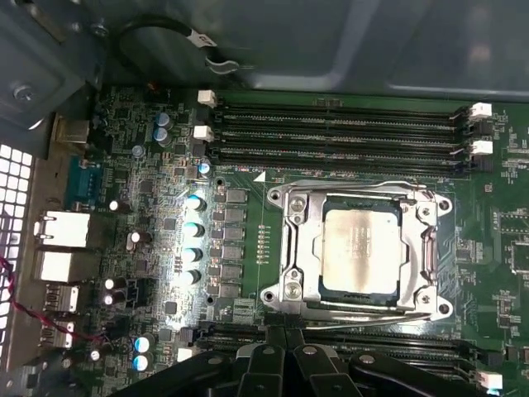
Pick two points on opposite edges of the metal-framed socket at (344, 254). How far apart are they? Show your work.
Real size ≈ 8.4 cm
Opposite edges: (281, 254), (437, 255)
Size in the image = sqrt((437 - 281)^2 + (255 - 254)^2) = 156 px
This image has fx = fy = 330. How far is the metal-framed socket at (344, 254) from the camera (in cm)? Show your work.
Depth = focal length * real size / size in the image = 330 * 8.4 / 156 = 17.8 cm
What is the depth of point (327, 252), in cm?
17.6
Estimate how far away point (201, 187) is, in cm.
19.1
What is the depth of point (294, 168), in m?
0.190
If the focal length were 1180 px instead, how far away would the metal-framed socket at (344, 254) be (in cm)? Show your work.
Depth = focal length * real size / size in the image = 1180 * 8.4 / 156 = 63.5 cm
